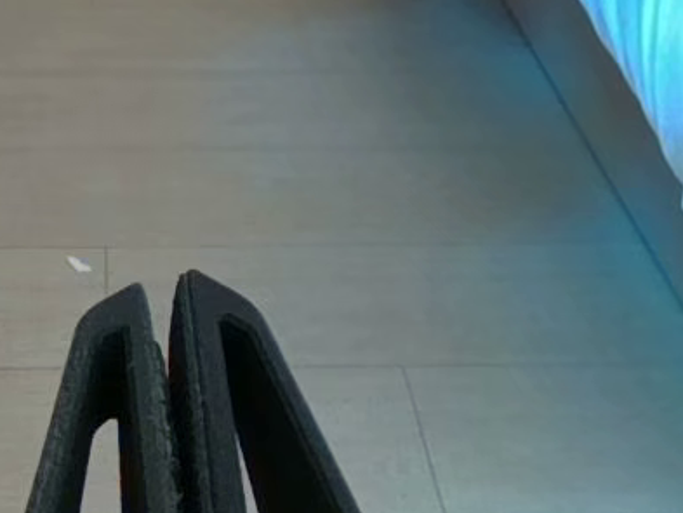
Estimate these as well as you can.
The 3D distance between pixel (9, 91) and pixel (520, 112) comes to 0.7 m.
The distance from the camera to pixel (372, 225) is 1.3 m.
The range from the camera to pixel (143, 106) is 1.5 m.
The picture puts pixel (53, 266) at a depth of 1.2 m.
